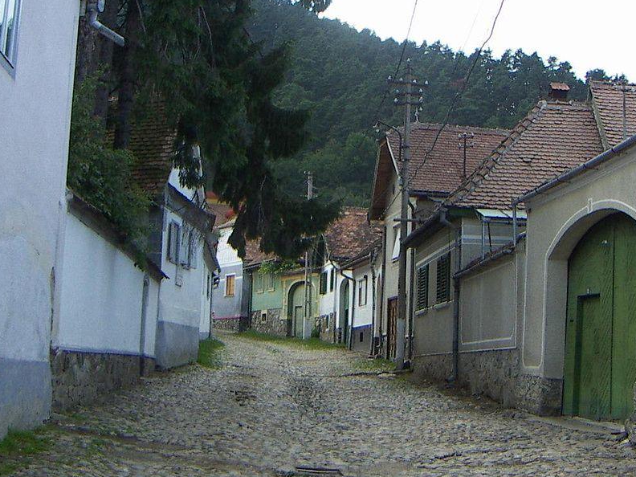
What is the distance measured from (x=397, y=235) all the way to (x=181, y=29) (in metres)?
15.8

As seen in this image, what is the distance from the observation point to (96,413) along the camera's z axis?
11519 millimetres

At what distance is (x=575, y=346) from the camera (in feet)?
44.6

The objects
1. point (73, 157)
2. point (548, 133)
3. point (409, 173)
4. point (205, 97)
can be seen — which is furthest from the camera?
point (409, 173)

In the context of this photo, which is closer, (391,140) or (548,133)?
(548,133)

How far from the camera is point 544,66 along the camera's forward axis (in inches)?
1396

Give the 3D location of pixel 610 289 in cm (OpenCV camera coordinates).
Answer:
(389, 68, 1257)

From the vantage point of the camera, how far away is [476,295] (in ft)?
61.3

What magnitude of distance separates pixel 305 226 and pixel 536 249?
20.3 feet

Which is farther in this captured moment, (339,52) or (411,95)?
(339,52)

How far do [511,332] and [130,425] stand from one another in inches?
288

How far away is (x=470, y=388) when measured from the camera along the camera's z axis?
60.0 ft

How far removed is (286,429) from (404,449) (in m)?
1.88

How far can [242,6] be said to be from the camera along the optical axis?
17861 mm

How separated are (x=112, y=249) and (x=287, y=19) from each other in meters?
20.0

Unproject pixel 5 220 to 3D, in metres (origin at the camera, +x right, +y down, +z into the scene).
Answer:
(-2.70, -0.16, 8.37)

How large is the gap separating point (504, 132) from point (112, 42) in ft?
50.2

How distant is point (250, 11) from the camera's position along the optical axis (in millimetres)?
17842

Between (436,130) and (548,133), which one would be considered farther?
(436,130)

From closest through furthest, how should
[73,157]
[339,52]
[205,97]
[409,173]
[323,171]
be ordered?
[73,157] → [205,97] → [409,173] → [339,52] → [323,171]

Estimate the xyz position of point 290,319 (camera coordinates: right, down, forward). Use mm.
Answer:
(-1485, 4348, 51620)

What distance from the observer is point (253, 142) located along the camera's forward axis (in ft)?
62.1

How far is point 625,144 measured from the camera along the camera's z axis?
10828 mm
